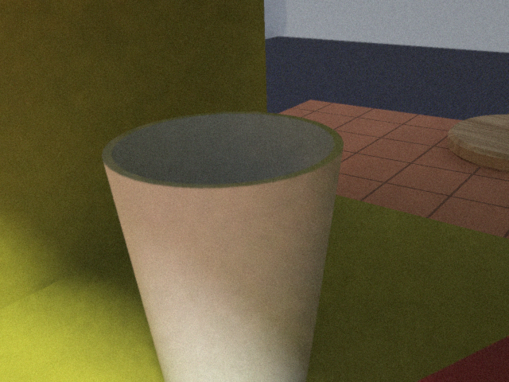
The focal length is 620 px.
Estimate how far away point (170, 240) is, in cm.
18.1
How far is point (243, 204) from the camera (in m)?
0.172
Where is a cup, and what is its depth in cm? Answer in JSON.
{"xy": [227, 239], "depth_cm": 17.7}
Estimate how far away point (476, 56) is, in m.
4.414
